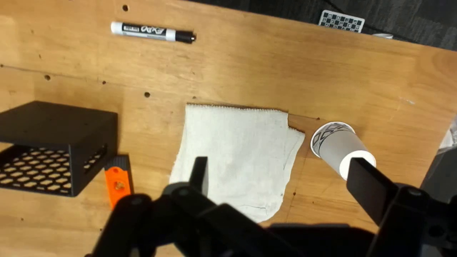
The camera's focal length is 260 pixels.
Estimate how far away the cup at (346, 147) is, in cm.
39.3
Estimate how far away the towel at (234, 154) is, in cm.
47.4
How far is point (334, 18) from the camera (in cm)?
124.5
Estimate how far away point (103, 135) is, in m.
0.398
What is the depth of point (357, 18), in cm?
125.0
